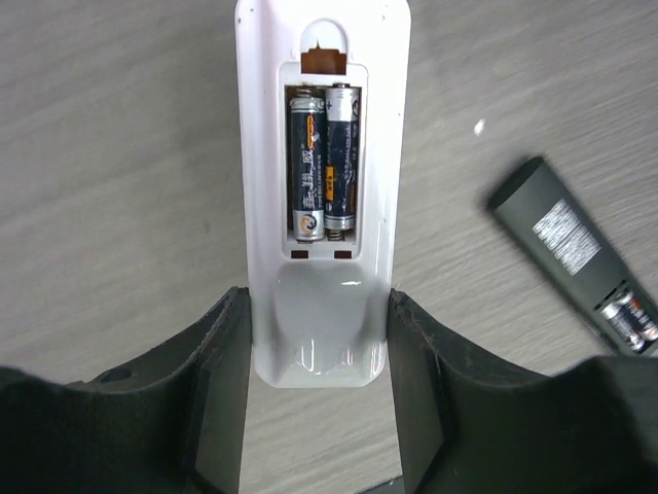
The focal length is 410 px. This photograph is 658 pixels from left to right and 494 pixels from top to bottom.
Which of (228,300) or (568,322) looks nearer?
(228,300)

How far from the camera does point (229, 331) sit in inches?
3.93

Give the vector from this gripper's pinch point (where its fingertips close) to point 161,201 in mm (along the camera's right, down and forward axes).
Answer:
(-76, -41, 41)

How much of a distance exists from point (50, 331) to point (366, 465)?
7.55 inches

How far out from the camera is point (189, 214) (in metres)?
0.193

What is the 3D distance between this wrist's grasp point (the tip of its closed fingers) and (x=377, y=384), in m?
0.108

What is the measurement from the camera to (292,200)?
0.127 m

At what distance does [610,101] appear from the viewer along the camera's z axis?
212 millimetres

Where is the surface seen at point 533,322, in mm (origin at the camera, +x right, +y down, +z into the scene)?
(121, 44, 240)

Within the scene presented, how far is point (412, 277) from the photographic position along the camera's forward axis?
0.220 m

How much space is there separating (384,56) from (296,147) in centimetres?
3.6

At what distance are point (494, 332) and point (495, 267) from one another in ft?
0.135

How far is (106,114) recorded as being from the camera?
0.581 feet

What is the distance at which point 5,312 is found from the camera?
19.1cm

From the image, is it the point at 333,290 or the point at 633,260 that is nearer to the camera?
the point at 333,290

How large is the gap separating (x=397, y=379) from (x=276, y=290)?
0.154 feet

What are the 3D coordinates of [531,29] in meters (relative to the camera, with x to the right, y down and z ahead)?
(0.099, -0.108, 0.196)

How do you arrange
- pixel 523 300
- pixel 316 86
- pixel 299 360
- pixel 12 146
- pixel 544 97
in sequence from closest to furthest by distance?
pixel 316 86 < pixel 299 360 < pixel 12 146 < pixel 544 97 < pixel 523 300

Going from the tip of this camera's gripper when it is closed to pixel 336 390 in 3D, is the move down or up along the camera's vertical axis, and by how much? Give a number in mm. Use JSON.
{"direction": "down", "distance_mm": 62}

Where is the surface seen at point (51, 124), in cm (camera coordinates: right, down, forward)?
(-12.2, -5.5, 17.5)

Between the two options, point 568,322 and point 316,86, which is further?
point 568,322

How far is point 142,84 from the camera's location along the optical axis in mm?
176

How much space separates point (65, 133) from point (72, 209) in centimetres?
3.4

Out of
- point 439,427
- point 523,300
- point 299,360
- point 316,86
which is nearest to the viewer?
point 439,427

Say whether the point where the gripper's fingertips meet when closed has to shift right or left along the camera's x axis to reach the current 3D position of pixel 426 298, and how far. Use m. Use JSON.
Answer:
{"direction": "right", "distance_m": 0.057}

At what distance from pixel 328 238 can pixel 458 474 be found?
77 millimetres

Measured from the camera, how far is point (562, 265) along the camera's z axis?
0.216 metres
